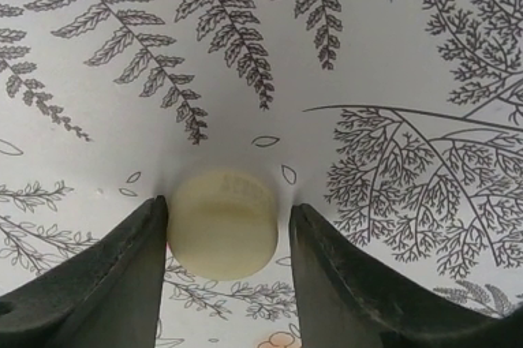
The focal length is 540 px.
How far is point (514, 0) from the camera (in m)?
0.118
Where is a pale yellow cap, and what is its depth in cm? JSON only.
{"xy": [223, 232], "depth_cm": 13.8}
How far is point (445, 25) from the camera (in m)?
0.121
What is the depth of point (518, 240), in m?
0.155
